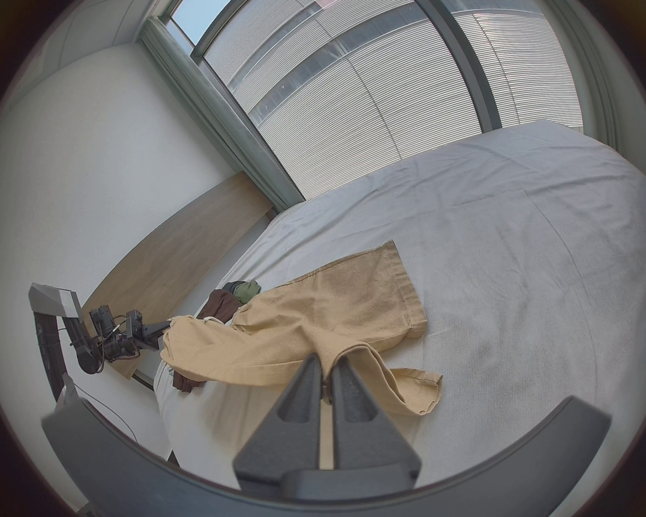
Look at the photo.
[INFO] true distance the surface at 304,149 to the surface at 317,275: 107 centimetres
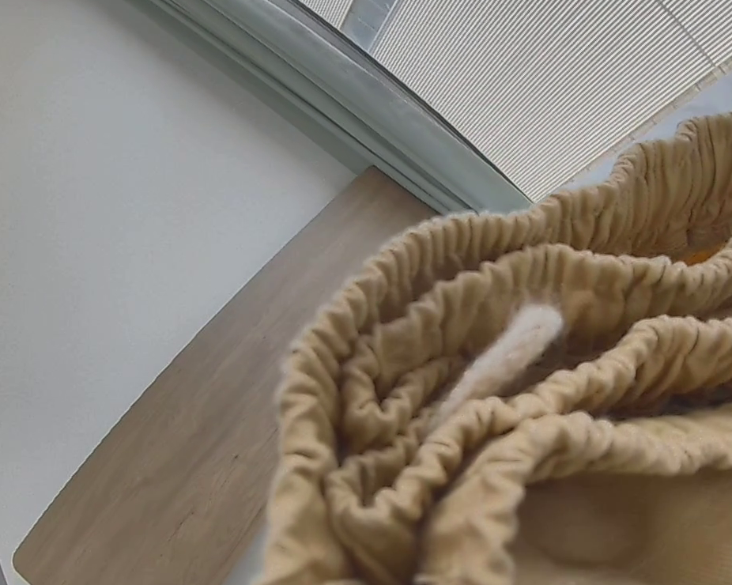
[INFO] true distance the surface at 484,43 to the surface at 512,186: 43 centimetres
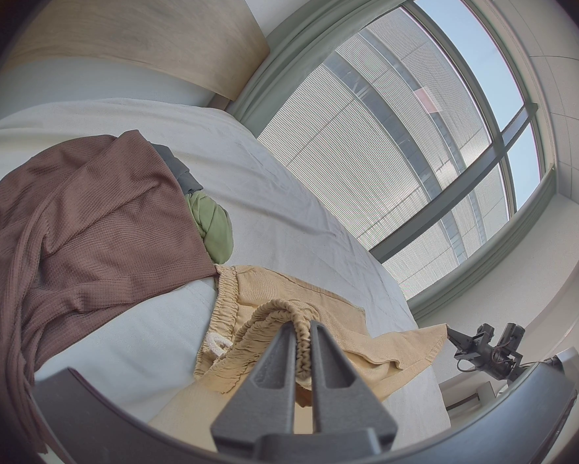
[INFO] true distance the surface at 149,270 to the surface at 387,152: 137 centimetres
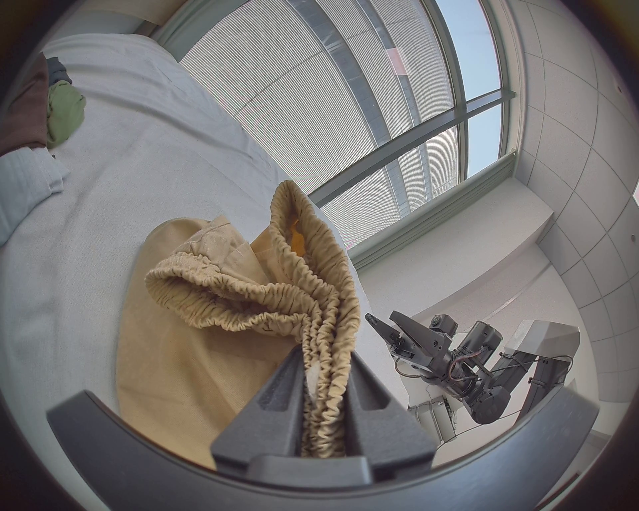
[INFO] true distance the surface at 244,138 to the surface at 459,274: 219 centimetres
